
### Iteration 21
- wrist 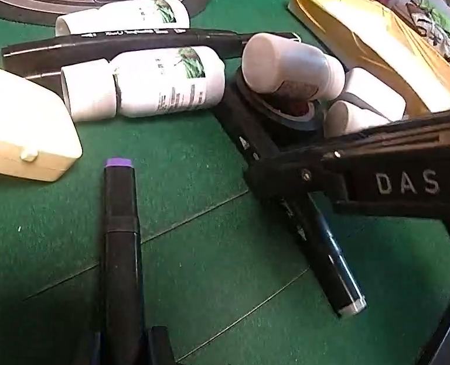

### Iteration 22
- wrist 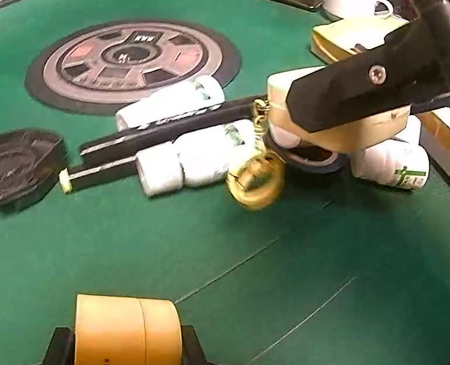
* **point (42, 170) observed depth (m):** 0.215
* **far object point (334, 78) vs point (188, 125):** point (188, 125)
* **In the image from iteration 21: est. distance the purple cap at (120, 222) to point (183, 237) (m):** 0.041
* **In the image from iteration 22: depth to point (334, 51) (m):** 0.373

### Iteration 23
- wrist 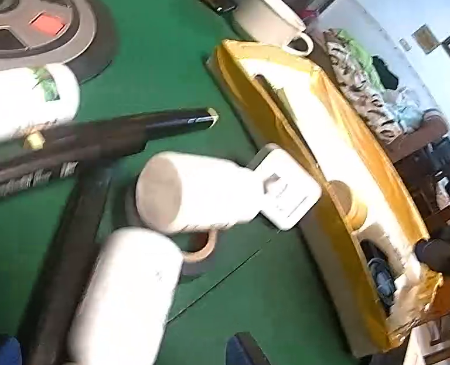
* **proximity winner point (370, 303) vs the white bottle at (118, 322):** white bottle at (118, 322)

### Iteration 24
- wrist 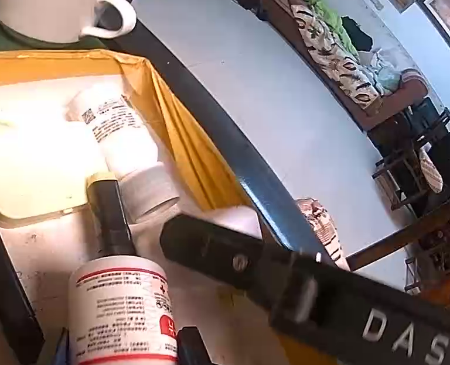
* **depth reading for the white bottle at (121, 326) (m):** 0.091
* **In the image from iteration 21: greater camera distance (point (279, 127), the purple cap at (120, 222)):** point (279, 127)
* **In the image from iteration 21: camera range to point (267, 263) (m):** 0.164
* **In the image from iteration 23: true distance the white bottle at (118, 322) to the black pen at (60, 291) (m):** 0.027
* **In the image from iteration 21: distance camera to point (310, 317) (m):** 0.158
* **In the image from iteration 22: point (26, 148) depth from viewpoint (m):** 0.221
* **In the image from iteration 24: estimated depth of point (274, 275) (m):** 0.107
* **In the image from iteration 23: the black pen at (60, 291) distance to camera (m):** 0.120
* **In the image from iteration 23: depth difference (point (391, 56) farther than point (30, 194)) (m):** 3.918
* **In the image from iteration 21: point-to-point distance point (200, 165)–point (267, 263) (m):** 0.059
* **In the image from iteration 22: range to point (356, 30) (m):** 0.418
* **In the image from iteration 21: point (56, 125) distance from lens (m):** 0.138
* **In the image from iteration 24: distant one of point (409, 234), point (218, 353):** point (409, 234)
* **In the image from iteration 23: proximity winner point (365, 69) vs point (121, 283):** point (121, 283)
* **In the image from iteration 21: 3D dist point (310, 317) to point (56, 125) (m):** 0.142
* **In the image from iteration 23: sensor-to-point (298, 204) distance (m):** 0.252
